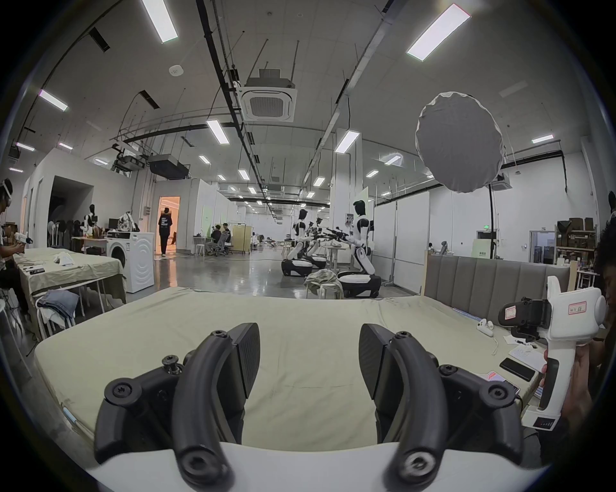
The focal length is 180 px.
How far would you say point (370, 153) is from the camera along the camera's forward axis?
23.219 ft

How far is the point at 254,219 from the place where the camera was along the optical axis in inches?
318.03

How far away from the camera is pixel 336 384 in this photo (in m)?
0.40

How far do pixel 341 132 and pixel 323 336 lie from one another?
7.22 meters

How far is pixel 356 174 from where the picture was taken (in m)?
6.39

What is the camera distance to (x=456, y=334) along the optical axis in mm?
589

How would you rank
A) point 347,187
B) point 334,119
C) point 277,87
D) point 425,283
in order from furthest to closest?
point 347,187 > point 334,119 > point 277,87 > point 425,283

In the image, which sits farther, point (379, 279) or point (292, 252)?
point (292, 252)

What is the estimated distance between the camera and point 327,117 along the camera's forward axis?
209.29 inches

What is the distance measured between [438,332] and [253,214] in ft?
27.20

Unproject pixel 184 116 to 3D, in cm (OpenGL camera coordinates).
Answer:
(-436.3, 458.9, -432.7)

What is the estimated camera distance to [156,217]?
5.84 metres

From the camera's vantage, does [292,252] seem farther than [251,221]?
No

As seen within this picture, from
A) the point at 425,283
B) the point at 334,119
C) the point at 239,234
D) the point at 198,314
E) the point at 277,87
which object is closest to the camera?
the point at 198,314

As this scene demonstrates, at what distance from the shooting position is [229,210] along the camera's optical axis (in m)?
7.82

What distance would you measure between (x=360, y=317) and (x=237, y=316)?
0.62 meters

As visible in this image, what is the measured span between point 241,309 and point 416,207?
10.389 feet

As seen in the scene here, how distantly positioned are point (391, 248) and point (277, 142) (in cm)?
638.8

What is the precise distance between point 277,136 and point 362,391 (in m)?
8.14

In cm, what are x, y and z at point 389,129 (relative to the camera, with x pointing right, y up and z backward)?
(303.8, 438.1, -542.3)

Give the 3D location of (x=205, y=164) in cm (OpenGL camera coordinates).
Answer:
(-514.7, 411.9, -757.4)

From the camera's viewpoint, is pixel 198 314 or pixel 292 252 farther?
pixel 292 252

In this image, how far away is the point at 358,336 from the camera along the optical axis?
2.239 feet
